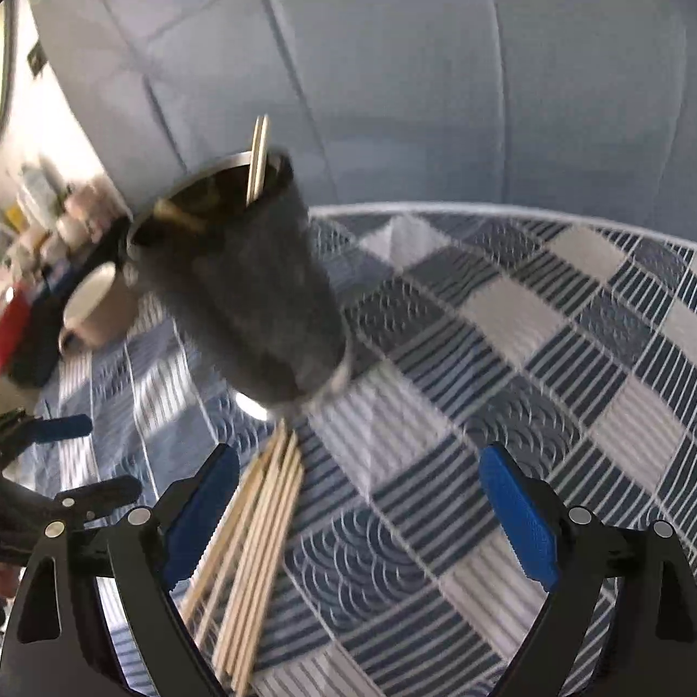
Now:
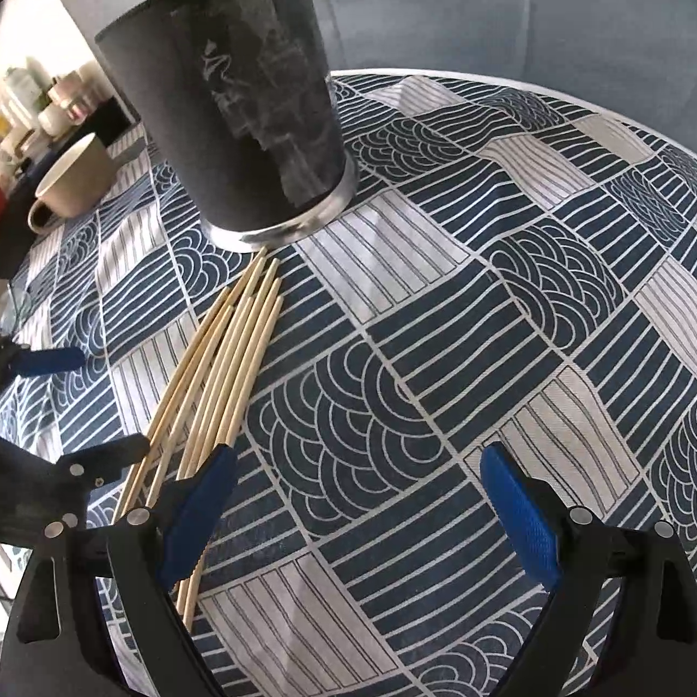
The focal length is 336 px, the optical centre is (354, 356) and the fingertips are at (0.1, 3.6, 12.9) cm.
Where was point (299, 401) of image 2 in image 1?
[322, 547]
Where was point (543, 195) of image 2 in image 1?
[515, 350]
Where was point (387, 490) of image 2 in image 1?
[387, 605]
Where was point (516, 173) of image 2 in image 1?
[492, 328]
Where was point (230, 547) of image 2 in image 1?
[275, 644]
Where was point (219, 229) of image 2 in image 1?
[242, 395]
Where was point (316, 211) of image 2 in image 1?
[325, 386]
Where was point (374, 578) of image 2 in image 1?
[382, 661]
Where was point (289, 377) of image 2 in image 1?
[313, 528]
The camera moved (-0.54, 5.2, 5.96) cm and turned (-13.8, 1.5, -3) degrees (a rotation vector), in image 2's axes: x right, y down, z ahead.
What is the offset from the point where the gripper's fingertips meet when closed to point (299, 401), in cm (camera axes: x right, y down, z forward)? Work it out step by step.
Match in image 1: (322, 547)
Lens distortion: too large to triangulate
Depth: about 15.6 cm
Right of the camera = (x - centre x) * depth / focal length = (299 - 354) * 15.6 / 336 = -2.6 cm
Down from the camera = (y - centre y) * depth / focal length = (401 - 356) * 15.6 / 336 = 2.1 cm
From the fingertips = (right, down, depth) - fingertips = (-2.6, 2.1, 15.6) - (0.1, 3.6, 12.9) = (-2.7, -1.5, 2.7) cm
Between the fingers? no
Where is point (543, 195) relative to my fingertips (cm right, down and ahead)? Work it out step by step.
Match in image 1: (515, 350)
Lens distortion: too large to triangulate
Depth: about 18.3 cm
Right of the camera: about 12.9 cm
Down from the camera: about -11.0 cm
From the fingertips = (right, down, depth) - fingertips = (12.9, -11.0, 18.3) - (0.1, 3.6, 12.9) = (12.8, -14.6, 5.4) cm
Between the fingers? no
